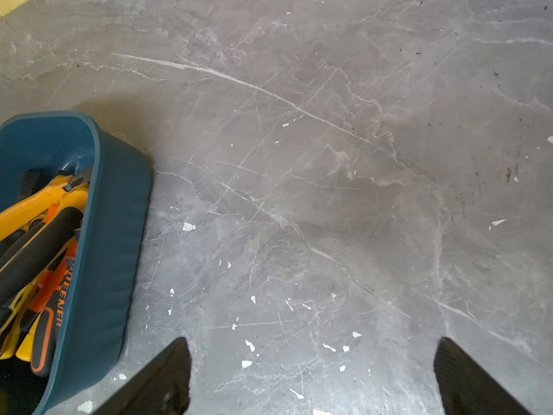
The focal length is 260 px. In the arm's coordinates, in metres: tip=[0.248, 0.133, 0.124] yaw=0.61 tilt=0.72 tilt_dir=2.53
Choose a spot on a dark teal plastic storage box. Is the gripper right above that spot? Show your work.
Dark teal plastic storage box: at (46, 140)
Spot straight below the gripper: (352, 303)
Offset right in the image ≈ -0.319 m
Offset up in the image ≈ 0.147 m
Image right, in the arm's axes = (cos(yaw), sin(yaw)) = (cos(0.61), sin(0.61)) = (0.820, 0.573)
Image up, in the arm's axes = (-sin(yaw), cos(yaw)) = (-0.573, 0.820)
Move = offset right × image right + offset up × image up = -0.319 × (0.820, 0.573) + 0.147 × (-0.573, 0.820) = (-0.346, -0.062) m
Goal = tip + move = (0.248, 0.133) + (-0.346, -0.062) = (-0.098, 0.071) m
Distance to move = √((-0.346)² + (-0.062)²) = 0.352 m
Lined up (within 0.02 m)? 0.352 ≥ 0.02, so no
